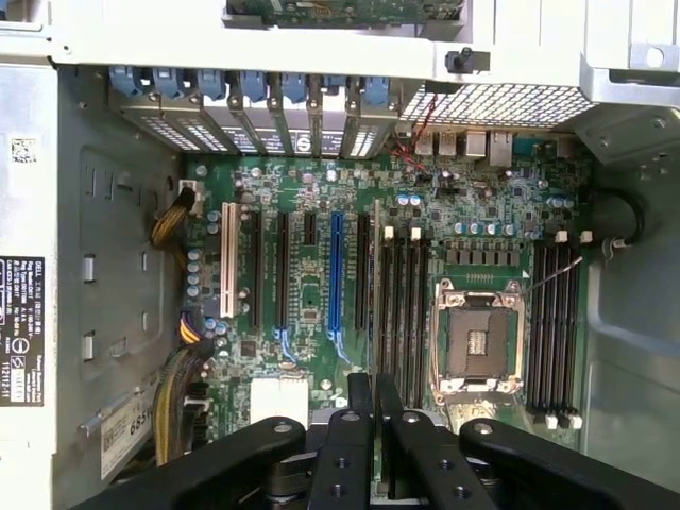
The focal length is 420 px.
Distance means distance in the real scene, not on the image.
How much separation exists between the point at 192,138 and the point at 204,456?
0.232 m

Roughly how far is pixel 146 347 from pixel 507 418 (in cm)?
27.9

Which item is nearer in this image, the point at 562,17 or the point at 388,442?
the point at 388,442

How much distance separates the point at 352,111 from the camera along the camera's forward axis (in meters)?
0.217

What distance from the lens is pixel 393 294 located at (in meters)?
0.330

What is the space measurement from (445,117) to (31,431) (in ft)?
0.925

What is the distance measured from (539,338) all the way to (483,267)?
0.243 ft

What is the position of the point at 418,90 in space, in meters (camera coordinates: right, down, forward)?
(0.040, -0.086, 0.212)

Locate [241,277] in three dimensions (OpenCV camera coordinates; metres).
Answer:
(-0.076, 0.014, 0.325)

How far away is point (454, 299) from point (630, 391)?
0.136 meters

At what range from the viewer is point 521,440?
9.5 cm

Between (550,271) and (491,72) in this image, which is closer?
(491,72)

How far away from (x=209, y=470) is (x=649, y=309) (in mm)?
307

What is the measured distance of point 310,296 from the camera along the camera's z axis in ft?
1.083

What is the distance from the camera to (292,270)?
328mm

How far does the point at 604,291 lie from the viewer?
1.072 ft

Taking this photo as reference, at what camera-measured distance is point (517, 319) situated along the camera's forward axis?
33.7cm

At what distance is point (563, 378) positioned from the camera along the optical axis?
340mm

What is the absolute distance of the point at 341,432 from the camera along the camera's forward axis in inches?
3.93

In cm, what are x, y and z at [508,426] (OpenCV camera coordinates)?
(4.2, 4.1, 10.2)

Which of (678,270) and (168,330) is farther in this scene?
(168,330)

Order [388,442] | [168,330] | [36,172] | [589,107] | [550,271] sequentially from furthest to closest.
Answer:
[550,271] → [168,330] → [589,107] → [36,172] → [388,442]

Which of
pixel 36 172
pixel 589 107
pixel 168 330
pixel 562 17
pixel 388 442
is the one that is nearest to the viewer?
pixel 388 442
